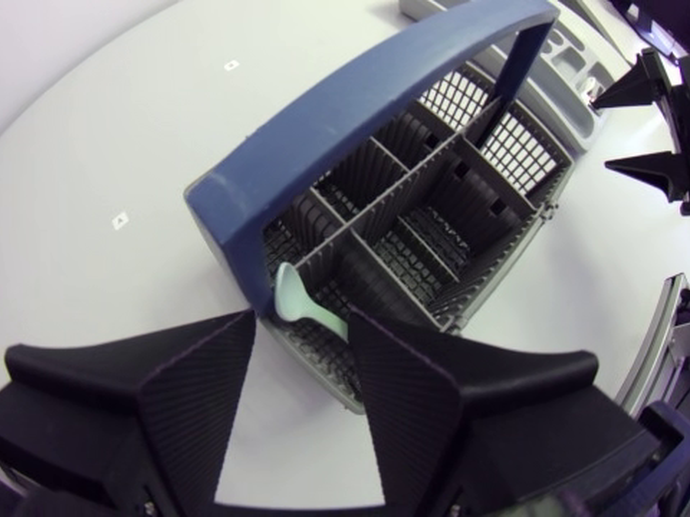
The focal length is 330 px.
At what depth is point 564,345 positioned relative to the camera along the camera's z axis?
26.9 centimetres

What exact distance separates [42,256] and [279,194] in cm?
38.2

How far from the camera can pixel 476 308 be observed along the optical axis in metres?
0.155

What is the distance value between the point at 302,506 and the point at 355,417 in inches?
3.76

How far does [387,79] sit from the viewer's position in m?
0.066

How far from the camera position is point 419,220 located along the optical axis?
0.879 feet

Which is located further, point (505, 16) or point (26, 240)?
point (26, 240)

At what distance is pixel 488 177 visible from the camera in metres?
0.198

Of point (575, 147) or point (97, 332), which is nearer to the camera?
point (97, 332)

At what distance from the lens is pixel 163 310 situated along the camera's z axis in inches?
10.00

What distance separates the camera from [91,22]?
306 millimetres

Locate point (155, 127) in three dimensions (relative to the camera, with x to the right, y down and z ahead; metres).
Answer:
(-0.215, -0.151, 0.307)

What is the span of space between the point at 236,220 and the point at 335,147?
0.99 inches

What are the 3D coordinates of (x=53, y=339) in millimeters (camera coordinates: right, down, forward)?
(-298, 95, 232)

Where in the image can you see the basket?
(431,188)

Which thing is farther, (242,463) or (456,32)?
(242,463)

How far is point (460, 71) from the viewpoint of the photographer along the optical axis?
21.2 centimetres

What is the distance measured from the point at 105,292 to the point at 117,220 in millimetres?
77
